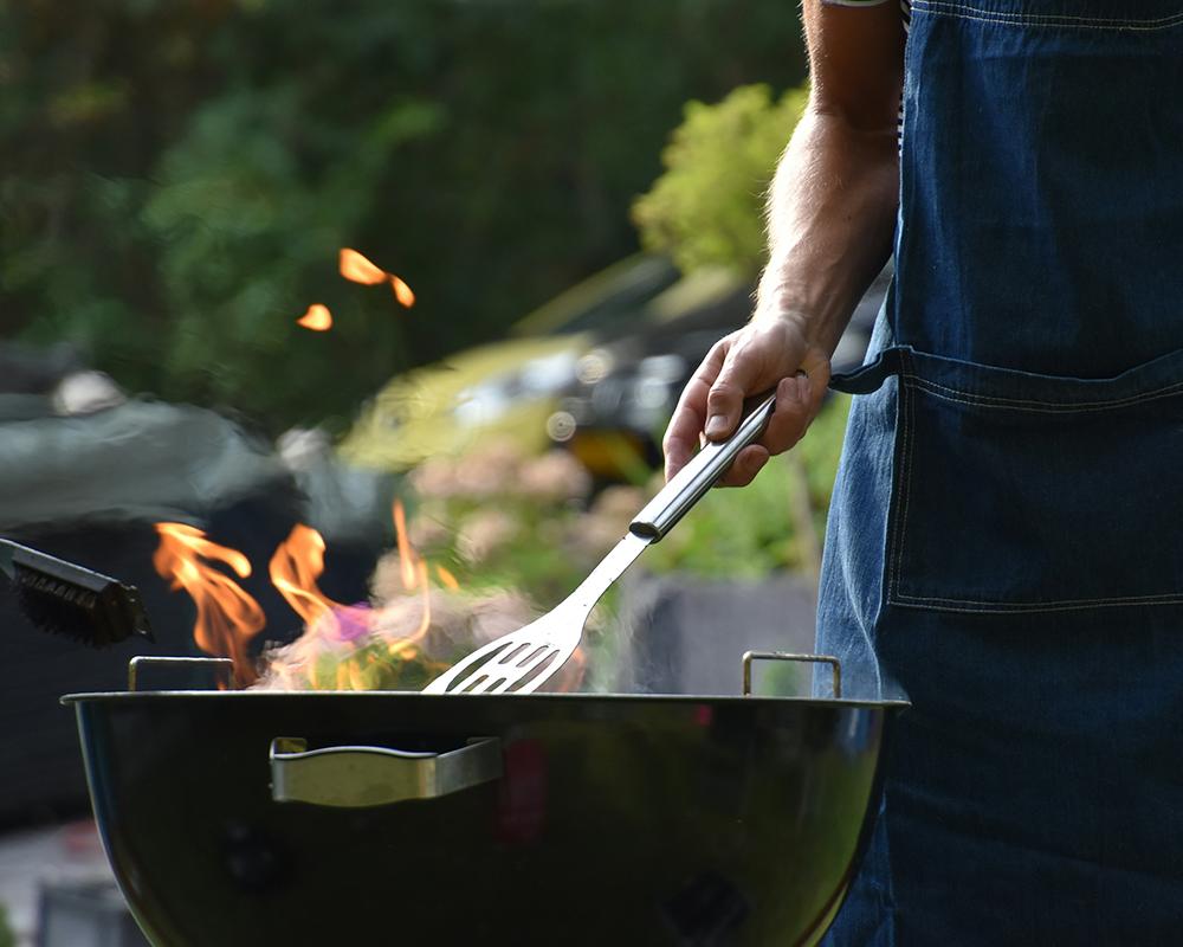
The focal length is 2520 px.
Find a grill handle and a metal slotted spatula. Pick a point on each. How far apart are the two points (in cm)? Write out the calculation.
Grill handle: pixel (376, 772), depth ≈ 158.7 cm
Metal slotted spatula: pixel (568, 618), depth ≈ 180.1 cm
Difference in the image plane ≈ 14.6 cm
Depth difference = 180.1 − 158.7 = 21.4 cm
Distance = √(difference in the image plane² + depth difference²) = √(14.6² + 21.4²) = 25.9 cm
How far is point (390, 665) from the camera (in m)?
2.295
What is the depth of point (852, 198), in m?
2.116
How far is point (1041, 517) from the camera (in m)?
1.923
